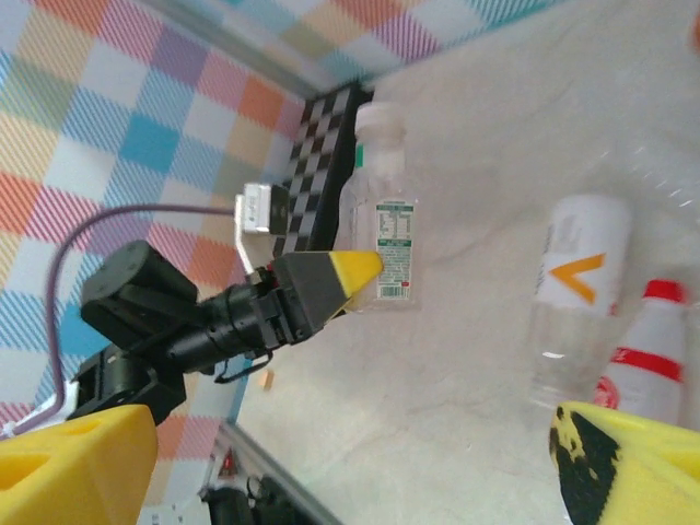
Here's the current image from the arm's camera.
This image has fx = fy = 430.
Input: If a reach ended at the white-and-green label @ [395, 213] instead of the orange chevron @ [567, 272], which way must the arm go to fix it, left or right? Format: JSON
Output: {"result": "right"}
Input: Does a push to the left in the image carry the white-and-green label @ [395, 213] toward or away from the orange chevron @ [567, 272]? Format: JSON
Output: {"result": "away from"}
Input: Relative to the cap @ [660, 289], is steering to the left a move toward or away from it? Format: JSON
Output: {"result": "away from"}
